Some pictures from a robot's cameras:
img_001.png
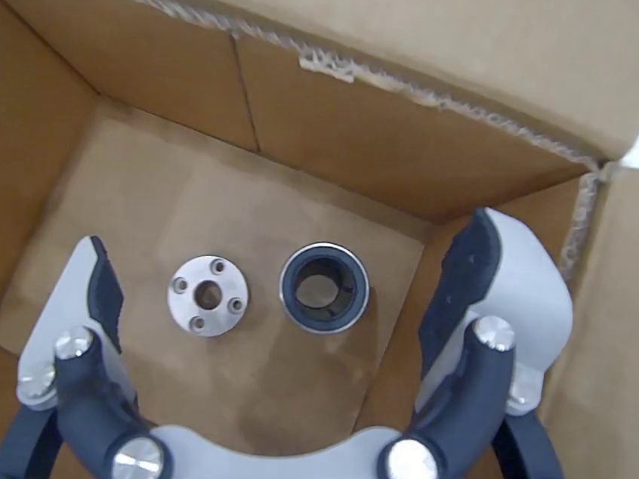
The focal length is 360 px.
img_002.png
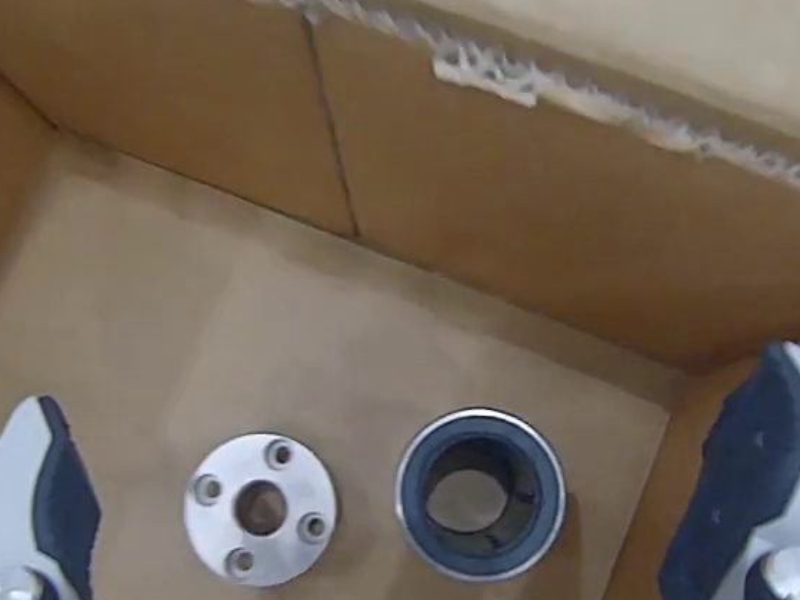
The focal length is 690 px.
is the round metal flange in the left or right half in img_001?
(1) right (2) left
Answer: 2
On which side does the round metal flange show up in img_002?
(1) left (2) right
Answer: 1
